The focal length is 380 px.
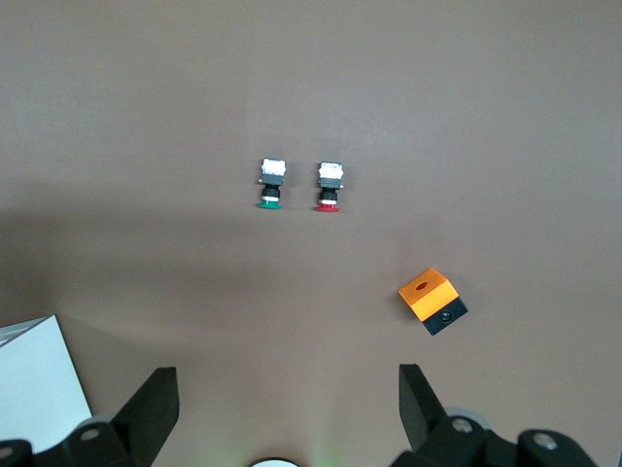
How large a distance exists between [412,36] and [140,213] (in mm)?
517

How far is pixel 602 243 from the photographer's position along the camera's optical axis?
660 mm

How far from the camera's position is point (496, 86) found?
1.973ft

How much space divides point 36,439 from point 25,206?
353 millimetres

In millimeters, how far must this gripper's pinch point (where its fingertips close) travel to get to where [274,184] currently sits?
454

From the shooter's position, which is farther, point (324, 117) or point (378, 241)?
point (378, 241)

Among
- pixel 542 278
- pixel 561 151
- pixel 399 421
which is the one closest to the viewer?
pixel 561 151

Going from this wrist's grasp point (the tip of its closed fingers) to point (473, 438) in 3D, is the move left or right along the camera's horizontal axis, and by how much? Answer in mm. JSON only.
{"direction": "right", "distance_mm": 54}

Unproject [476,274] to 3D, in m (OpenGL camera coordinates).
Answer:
(0.289, -0.070, -0.662)

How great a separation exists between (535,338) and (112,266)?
764 mm

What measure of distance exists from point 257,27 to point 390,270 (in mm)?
445

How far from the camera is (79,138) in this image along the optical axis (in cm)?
58.8

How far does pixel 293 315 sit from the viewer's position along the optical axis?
0.661 metres

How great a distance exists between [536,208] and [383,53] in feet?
1.210

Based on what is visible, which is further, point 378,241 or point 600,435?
point 600,435

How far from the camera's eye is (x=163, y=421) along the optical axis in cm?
13.8

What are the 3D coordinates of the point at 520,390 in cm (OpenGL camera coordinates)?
(39.5, -29.7, -71.1)

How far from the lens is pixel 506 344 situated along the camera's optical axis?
0.691 m

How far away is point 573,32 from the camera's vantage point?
0.590m

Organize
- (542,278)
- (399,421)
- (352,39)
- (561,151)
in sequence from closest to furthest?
(352,39)
(561,151)
(542,278)
(399,421)

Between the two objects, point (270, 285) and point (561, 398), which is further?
point (561, 398)

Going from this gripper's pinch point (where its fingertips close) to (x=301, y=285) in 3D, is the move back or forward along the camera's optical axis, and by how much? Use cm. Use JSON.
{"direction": "forward", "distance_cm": 48.8}

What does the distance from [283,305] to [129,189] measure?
31.9 cm

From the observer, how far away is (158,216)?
0.617 meters

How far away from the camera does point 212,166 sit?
1.989 feet

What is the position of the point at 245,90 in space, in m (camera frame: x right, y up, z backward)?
(-0.106, 0.225, -0.586)

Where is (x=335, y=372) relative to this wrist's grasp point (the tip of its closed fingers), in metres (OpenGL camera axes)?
(0.052, -0.191, -0.522)
